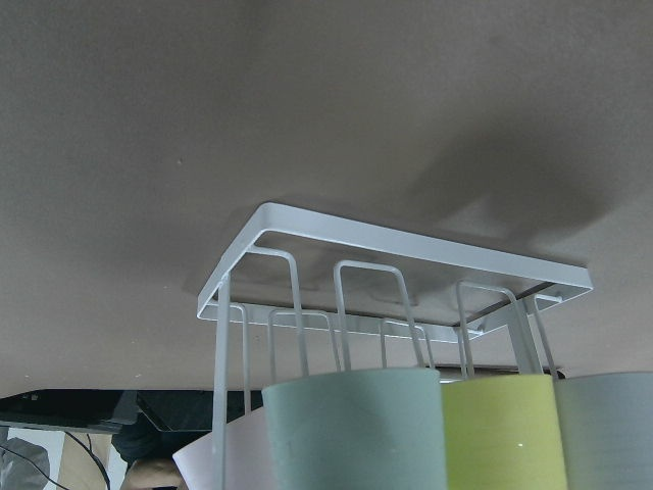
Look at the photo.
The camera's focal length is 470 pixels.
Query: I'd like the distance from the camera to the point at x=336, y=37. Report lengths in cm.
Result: 13.9 centimeters
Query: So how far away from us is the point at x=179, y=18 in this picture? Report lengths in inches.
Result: 5.2 inches
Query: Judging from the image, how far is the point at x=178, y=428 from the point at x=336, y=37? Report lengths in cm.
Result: 55.7 centimeters
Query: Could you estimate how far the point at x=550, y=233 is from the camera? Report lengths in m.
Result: 0.260 meters
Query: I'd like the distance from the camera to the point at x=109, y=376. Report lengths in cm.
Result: 50.5 centimeters
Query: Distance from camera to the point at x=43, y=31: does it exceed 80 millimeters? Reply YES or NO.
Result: YES
